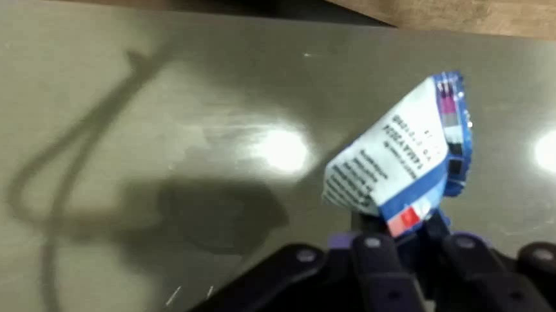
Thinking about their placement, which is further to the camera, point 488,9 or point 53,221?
point 488,9

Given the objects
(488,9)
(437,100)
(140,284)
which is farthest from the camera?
(488,9)

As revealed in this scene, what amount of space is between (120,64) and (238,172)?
0.083 m

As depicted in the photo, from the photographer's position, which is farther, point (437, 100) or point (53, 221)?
point (53, 221)

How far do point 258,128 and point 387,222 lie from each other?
0.417 feet

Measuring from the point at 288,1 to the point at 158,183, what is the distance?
1.005 m

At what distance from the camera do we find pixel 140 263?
0.250m

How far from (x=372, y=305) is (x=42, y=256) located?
0.694 feet

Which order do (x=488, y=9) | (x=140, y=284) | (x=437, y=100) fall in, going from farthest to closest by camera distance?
(x=488, y=9), (x=140, y=284), (x=437, y=100)

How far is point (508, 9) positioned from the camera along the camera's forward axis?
3.889 feet

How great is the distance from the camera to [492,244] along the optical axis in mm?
253

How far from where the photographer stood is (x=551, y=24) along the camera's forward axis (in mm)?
1179

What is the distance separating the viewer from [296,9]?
3.846 feet

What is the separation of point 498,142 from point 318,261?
182 mm

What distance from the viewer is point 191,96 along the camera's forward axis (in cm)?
25.5

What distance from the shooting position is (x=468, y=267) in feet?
0.368

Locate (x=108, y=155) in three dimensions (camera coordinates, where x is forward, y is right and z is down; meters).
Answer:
(0.253, -0.088, 0.000)

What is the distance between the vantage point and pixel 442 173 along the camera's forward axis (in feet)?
0.463

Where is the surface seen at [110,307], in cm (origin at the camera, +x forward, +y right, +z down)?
(24.8, -8.7, 7.9)

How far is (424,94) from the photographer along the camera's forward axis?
0.469 ft

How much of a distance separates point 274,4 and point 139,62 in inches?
38.28

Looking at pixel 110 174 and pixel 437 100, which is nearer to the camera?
pixel 437 100

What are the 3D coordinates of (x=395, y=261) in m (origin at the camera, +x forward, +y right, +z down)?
(0.117, 0.030, 0.027)
